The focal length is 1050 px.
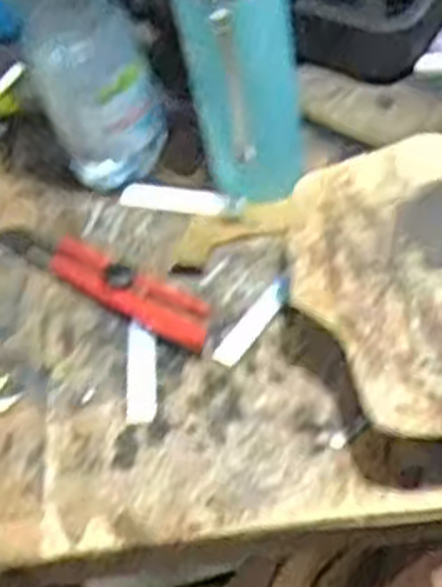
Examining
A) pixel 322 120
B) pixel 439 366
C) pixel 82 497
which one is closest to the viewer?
pixel 439 366

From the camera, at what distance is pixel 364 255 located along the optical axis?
60.9cm

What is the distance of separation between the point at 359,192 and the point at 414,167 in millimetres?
38

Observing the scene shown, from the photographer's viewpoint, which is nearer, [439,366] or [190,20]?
[439,366]

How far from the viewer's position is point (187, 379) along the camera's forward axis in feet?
2.151

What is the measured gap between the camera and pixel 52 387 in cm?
66.6

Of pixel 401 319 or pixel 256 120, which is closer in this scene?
pixel 401 319

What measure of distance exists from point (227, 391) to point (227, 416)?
0.015 meters

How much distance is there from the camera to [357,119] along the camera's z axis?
0.742 metres

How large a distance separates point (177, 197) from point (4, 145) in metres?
0.143

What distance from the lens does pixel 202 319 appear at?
66.9 cm

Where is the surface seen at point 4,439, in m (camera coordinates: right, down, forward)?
(-0.131, 0.089, 0.650)

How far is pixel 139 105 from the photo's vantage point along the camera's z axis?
0.697 metres

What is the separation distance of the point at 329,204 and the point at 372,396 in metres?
0.137

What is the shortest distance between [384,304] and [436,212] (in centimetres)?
7.3

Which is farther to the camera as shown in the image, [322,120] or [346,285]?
[322,120]

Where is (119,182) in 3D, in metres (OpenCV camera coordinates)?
(-0.070, -0.077, 0.742)

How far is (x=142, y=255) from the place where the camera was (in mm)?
718

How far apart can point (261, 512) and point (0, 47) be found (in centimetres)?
44.6

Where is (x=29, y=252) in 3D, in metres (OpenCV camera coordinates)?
(-0.130, -0.027, 0.732)

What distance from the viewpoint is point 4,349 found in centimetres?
69.0

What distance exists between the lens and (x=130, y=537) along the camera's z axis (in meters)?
0.598

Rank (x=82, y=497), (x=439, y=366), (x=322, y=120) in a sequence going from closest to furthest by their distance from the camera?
(x=439, y=366), (x=82, y=497), (x=322, y=120)
